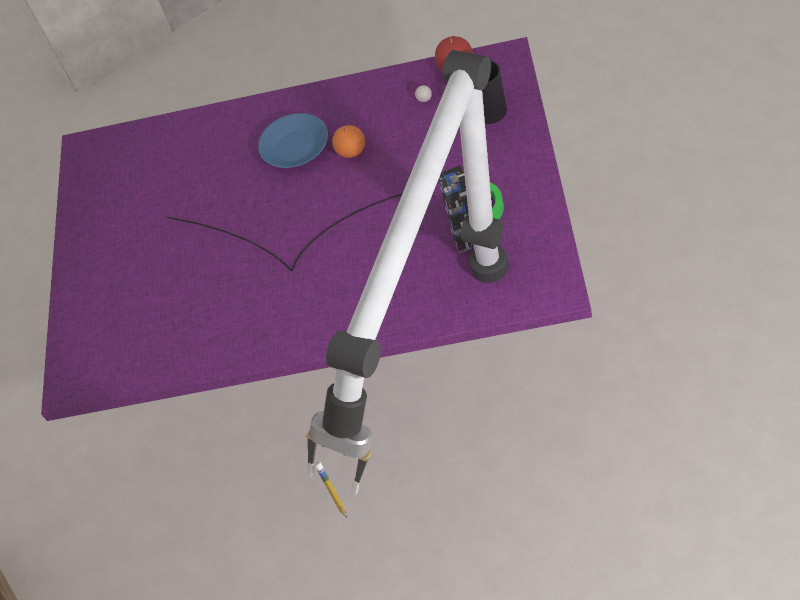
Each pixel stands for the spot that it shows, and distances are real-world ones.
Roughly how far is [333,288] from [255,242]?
0.202 m

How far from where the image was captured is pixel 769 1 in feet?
11.551

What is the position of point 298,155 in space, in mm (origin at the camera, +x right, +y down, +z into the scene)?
(-202, -287, 2486)

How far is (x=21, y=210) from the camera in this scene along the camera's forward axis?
360.4 cm

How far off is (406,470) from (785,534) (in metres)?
0.845

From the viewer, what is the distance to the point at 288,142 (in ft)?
8.239

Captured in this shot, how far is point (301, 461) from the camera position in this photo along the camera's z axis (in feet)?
9.726

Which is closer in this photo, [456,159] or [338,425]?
[338,425]

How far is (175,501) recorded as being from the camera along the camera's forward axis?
9.734 feet

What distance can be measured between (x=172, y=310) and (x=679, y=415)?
1.204m

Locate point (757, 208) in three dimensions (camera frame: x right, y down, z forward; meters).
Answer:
(0.894, -0.229, 3.130)

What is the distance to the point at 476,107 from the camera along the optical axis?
194.3 centimetres

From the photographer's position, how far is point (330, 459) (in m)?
2.953

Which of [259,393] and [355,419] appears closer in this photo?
[355,419]

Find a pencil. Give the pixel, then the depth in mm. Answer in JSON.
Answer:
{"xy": [330, 488], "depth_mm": 1851}

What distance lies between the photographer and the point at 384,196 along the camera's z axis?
2.390m

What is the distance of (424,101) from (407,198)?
0.751 meters

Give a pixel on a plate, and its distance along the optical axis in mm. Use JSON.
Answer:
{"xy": [293, 140], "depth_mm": 2512}

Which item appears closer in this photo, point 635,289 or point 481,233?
point 481,233
